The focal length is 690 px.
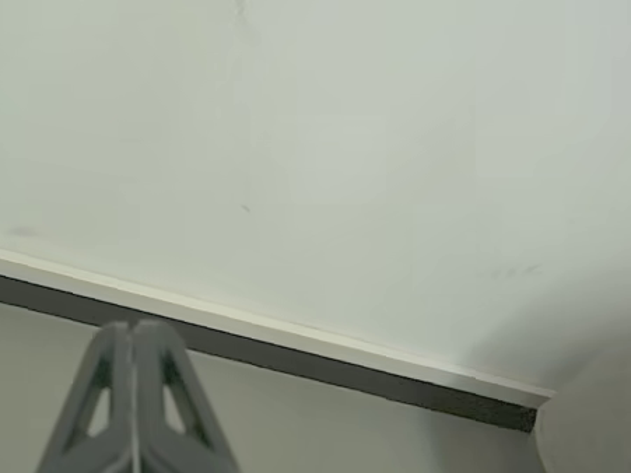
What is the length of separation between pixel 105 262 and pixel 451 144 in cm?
34.9

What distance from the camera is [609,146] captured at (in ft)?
2.327

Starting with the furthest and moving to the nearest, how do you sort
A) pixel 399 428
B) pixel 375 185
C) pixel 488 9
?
pixel 399 428 > pixel 375 185 > pixel 488 9

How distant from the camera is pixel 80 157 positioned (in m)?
0.618

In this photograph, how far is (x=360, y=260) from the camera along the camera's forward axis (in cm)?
74.4

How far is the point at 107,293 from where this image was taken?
70.3 cm

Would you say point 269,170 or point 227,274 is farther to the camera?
point 227,274

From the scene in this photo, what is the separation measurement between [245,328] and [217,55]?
12.08 inches

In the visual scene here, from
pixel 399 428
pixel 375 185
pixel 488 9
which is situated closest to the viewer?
pixel 488 9

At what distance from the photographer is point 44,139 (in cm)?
59.9

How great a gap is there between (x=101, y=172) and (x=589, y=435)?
509mm

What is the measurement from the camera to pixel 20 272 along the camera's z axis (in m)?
0.666

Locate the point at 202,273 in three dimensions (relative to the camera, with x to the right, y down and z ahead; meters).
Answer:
(-0.118, 0.039, 0.723)

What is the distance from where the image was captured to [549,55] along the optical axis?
2.115 ft

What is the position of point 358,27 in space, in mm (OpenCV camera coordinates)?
(31, -169, 598)

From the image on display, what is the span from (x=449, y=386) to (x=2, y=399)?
0.523 m

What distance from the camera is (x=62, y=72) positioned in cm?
56.7

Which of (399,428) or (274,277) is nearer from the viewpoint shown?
(274,277)

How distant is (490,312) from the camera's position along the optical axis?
2.673 ft

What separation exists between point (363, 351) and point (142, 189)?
1.054 feet

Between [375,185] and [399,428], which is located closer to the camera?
[375,185]

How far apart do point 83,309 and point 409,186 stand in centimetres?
35.5

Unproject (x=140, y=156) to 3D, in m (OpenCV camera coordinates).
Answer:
(-0.160, -0.076, 0.628)
